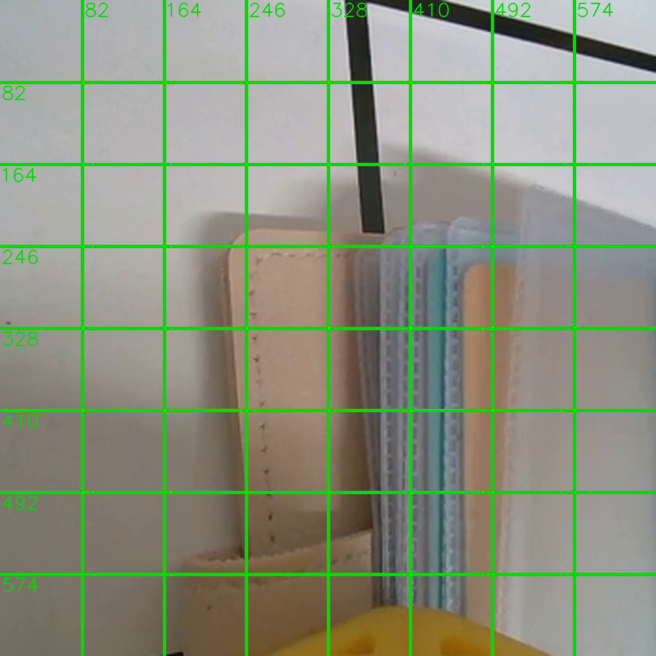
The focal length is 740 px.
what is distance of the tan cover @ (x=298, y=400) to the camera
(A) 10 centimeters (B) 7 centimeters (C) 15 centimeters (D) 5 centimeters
A
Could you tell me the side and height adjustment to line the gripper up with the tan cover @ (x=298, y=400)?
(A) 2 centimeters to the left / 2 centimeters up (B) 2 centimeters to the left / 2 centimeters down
A
